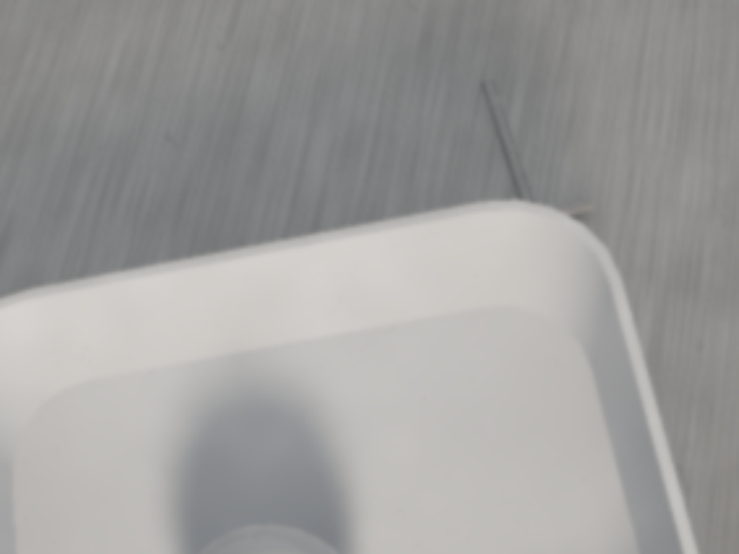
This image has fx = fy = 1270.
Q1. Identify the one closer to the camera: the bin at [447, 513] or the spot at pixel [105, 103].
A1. bin at [447, 513]

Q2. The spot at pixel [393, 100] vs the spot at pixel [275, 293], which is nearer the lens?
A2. spot at pixel [275, 293]

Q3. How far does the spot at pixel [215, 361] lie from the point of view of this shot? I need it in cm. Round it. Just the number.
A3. 33

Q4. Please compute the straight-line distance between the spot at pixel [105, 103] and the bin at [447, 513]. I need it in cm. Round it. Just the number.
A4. 16

